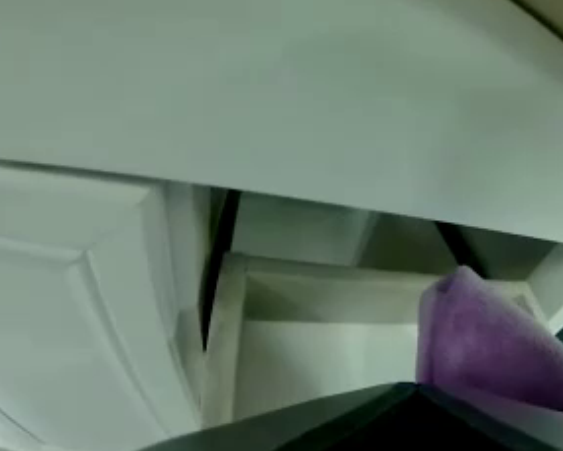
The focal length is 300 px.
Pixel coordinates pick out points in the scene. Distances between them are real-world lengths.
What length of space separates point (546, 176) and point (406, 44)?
0.09m

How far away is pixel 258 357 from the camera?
7.75 inches

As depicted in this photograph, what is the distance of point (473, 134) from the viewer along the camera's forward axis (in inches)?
3.50

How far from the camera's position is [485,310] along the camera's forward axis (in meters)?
0.11

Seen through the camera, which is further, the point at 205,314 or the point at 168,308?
the point at 205,314

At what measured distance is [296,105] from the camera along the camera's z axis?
0.09m

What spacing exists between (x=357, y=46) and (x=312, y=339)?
18.8cm

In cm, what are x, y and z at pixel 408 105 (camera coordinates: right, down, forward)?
(3.7, -3.9, 8.5)

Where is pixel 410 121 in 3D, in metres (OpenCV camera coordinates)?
(0.040, -0.035, 0.088)

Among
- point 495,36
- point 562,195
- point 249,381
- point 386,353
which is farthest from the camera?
point 386,353

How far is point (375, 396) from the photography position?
8.8 cm

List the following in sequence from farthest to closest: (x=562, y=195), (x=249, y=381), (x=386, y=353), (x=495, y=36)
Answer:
(x=386, y=353) > (x=249, y=381) > (x=562, y=195) > (x=495, y=36)

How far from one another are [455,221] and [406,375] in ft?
0.47

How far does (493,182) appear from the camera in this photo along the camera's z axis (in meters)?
0.10

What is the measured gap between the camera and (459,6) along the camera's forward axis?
2.49 inches

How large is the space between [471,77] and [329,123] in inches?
1.91

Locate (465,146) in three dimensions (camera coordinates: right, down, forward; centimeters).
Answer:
(6.4, -3.1, 9.2)

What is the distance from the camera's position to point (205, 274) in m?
0.19

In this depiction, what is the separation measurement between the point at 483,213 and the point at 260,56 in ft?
0.36

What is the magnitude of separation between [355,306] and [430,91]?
15.7 centimetres

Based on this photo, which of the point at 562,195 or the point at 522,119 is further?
the point at 562,195

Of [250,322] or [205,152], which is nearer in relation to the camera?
[205,152]

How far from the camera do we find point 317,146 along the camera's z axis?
97mm
